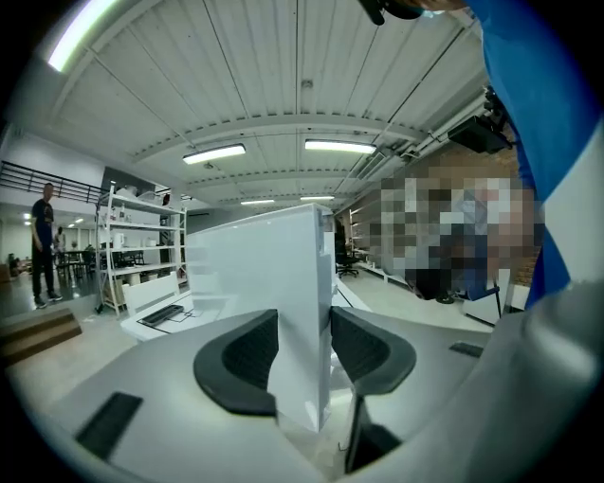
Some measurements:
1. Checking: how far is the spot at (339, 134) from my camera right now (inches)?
around 86.2 in
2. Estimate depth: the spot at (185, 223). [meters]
around 2.962 m
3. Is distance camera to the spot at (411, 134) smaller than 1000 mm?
no
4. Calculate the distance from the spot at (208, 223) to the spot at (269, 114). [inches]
around 176.3 in
